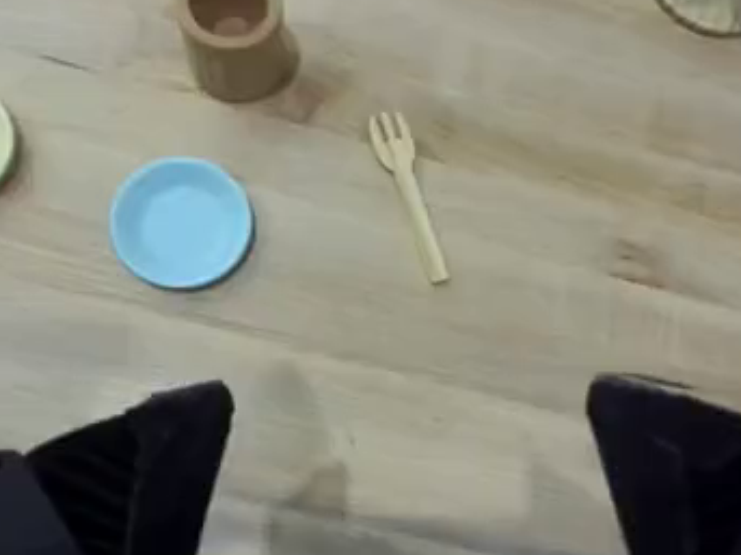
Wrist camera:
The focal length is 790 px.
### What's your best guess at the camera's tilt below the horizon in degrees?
72 degrees

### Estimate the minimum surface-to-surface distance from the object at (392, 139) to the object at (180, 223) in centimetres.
8.3 cm

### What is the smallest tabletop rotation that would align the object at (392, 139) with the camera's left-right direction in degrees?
73 degrees

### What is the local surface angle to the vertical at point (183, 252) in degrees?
87 degrees

